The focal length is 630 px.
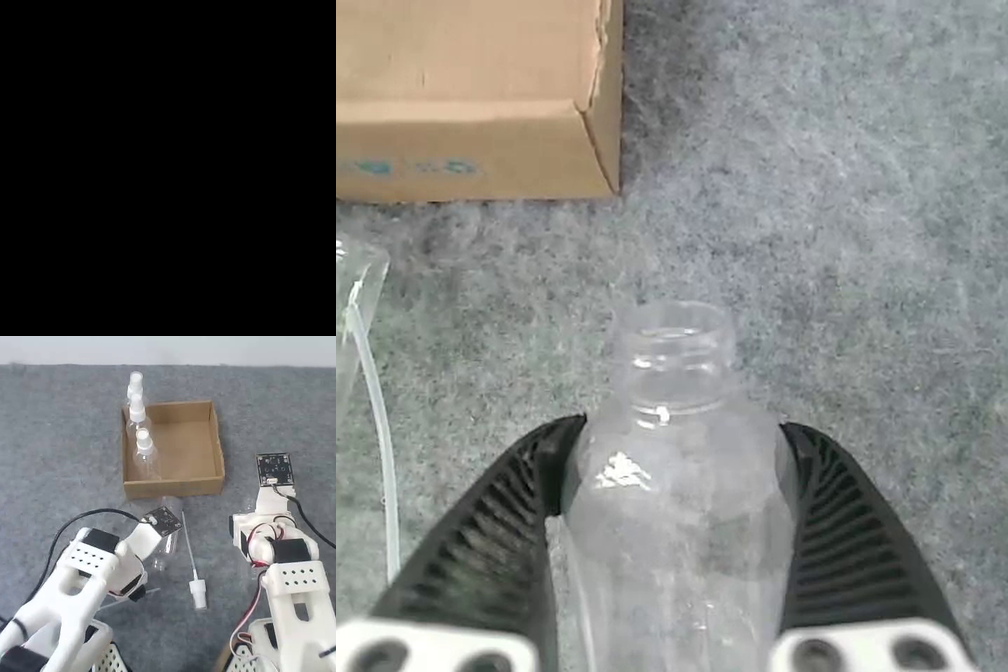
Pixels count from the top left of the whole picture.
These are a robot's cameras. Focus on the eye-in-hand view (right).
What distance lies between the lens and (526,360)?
19.1 centimetres

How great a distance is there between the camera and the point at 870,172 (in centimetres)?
18.8

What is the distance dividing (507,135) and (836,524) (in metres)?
0.11

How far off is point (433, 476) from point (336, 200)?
9.0cm

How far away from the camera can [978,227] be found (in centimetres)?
18.3

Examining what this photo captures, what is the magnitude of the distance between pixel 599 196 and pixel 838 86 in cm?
8.0

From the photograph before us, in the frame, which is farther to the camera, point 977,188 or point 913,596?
point 977,188

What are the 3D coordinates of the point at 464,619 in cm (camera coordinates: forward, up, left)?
(8.4, -3.7, 2.7)

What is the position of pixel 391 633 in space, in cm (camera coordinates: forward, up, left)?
(7.7, -3.5, 3.3)

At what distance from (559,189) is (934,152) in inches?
4.37

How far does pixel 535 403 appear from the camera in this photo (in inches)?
7.46

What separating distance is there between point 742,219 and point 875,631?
0.13 m

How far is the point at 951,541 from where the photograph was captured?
0.569 feet

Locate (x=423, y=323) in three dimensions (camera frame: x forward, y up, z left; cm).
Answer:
(19.6, 0.4, 7.6)

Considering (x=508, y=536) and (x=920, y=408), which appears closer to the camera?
(x=508, y=536)

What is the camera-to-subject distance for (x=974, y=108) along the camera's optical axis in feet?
0.62

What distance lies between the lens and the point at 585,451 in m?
0.13

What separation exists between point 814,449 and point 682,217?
0.09 meters

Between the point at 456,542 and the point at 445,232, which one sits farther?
the point at 445,232

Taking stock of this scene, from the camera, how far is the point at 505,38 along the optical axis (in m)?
0.20

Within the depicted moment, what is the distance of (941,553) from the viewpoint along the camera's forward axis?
0.17m
